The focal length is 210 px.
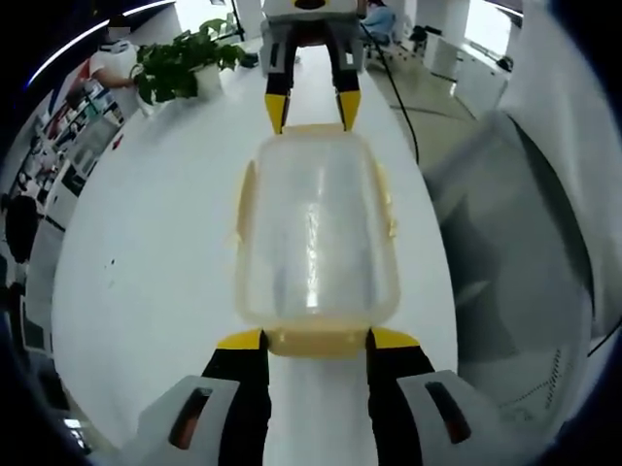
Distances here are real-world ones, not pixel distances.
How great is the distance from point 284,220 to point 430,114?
2251mm

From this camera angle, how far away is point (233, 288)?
0.786 ft

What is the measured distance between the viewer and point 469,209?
0.786 feet

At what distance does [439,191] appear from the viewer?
0.952 ft

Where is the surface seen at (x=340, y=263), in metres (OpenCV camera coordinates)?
(0.024, 0.030, 0.204)

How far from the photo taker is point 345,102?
170mm

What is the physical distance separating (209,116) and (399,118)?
1.718 metres

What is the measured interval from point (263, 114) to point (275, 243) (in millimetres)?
350

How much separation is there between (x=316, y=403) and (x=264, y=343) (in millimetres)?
158

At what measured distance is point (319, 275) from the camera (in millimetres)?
201

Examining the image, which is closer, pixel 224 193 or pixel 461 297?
pixel 461 297

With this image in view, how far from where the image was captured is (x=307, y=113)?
0.391 meters

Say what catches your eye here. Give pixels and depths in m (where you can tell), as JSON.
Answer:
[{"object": "clear plastic container", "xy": [316, 233]}, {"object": "grey mesh chair", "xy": [505, 223]}, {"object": "potted plant", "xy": [180, 60]}, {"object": "white table", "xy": [146, 252], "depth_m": 0.270}]

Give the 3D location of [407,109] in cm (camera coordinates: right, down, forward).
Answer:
(93.0, -126.8, 166.6)

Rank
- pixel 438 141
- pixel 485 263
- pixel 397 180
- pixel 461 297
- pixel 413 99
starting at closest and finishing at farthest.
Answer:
1. pixel 485 263
2. pixel 461 297
3. pixel 397 180
4. pixel 438 141
5. pixel 413 99

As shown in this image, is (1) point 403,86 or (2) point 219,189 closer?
(2) point 219,189

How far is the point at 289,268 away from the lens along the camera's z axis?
0.674 ft

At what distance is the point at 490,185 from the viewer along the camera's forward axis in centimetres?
20.0
